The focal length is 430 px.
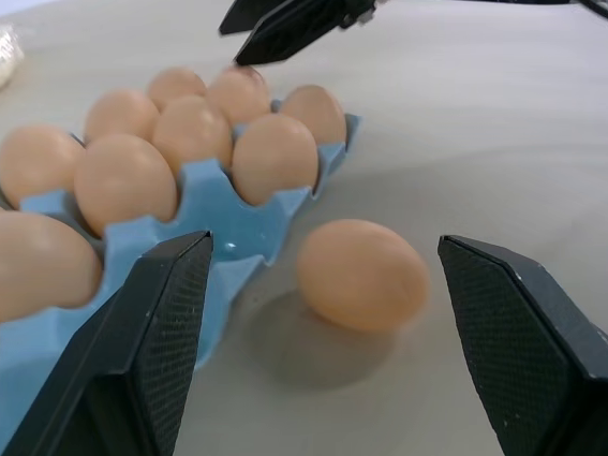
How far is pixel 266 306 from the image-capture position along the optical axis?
0.189m

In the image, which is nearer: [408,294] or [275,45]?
[408,294]

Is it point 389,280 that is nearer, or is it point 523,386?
point 523,386

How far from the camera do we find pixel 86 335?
6.4 centimetres

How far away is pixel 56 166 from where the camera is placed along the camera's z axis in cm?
18.3

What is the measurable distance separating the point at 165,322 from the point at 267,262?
118mm

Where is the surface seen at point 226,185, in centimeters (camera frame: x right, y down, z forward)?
(-3.6, -2.0, 19.8)

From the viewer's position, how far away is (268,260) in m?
0.187

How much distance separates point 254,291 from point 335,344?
4.8 cm

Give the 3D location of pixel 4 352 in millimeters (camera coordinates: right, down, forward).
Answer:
(-91, 38, 126)

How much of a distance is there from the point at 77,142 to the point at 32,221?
0.228 feet

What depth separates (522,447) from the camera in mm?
70

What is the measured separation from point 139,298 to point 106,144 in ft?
0.446

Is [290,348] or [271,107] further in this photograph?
[271,107]

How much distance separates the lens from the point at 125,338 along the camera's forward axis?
6.2 centimetres

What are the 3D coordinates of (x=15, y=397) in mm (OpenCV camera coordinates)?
(-86, 51, 124)

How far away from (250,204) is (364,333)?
0.086m

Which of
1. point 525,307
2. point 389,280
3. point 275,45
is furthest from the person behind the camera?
point 275,45

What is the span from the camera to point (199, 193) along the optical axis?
0.631 ft

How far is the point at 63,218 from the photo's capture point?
166 millimetres

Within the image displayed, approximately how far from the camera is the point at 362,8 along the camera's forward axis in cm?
23.8

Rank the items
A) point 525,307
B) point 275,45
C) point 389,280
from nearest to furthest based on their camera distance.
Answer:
point 525,307 → point 389,280 → point 275,45

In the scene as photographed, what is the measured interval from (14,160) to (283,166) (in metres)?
0.121
